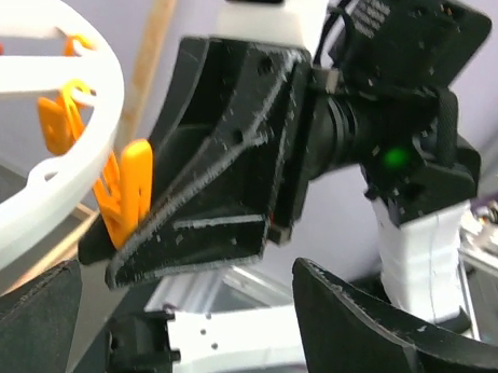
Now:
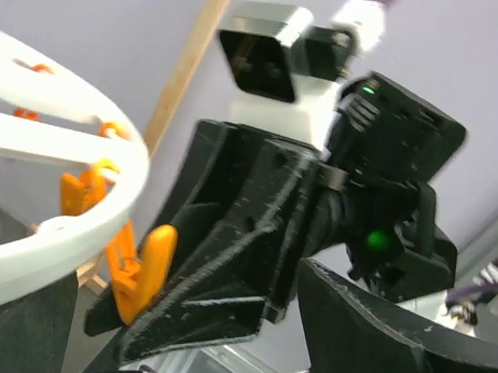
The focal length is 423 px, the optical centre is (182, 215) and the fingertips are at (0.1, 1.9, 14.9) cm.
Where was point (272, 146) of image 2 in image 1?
[257, 52]
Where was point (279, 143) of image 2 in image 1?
[265, 48]
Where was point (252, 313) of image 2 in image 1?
[254, 235]
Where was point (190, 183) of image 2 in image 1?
[177, 105]
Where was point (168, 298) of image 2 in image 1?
[156, 219]
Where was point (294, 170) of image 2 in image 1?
[280, 74]
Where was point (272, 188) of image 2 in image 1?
[258, 96]
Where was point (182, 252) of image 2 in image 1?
[170, 174]
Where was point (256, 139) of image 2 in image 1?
[241, 48]
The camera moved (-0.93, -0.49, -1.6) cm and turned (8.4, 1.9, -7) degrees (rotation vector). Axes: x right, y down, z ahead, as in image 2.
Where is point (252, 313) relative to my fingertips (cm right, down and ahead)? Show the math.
In image 1: (254, 235)
Lens distortion: too large to triangulate
Depth ≈ 21.5 cm
Right of the camera = (x - centre x) * depth / focal length = (252 - 182) * 21.5 / 423 = 3.6 cm
Down from the camera = (y - centre y) * depth / focal length = (313 - 215) * 21.5 / 423 = 5.0 cm
From the fingertips = (right, down, depth) - fingertips = (3.6, 5.0, 21.5) - (0.1, 1.9, 14.9) = (3.5, 3.1, 6.6) cm
Would the fingertips close on that exact spot? no
